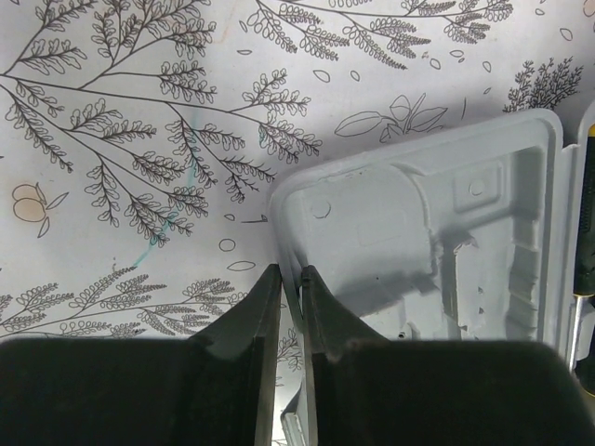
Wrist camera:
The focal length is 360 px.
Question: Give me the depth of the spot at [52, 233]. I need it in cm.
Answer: 12.7

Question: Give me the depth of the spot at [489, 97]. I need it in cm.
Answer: 15.3

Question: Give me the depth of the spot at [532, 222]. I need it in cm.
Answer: 15.5

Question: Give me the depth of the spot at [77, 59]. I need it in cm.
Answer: 11.3

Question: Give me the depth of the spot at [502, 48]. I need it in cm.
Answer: 14.7

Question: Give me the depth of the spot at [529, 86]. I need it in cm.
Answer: 15.6

